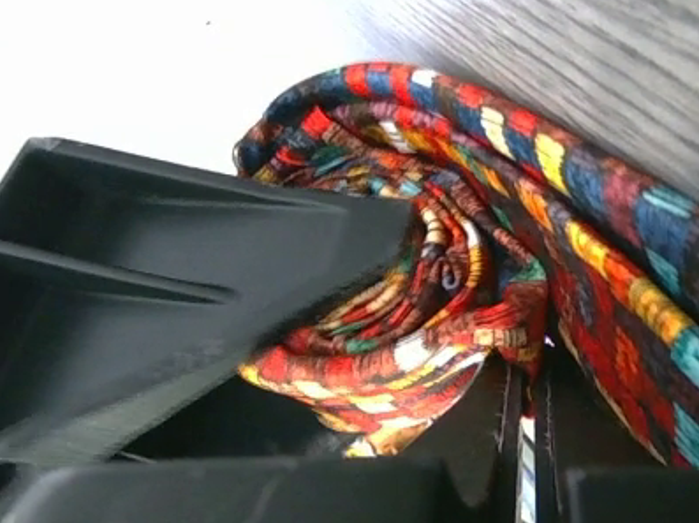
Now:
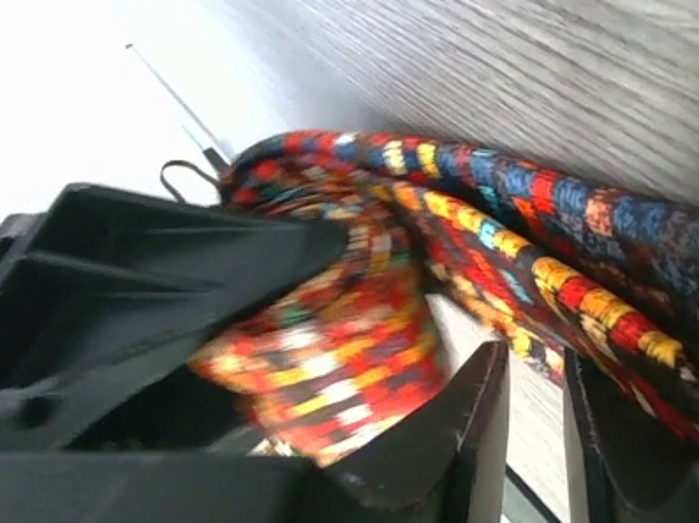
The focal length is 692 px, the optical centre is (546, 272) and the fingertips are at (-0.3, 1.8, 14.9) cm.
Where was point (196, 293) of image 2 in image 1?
[203, 303]
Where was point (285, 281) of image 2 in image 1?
[320, 294]
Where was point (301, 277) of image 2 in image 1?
[344, 290]
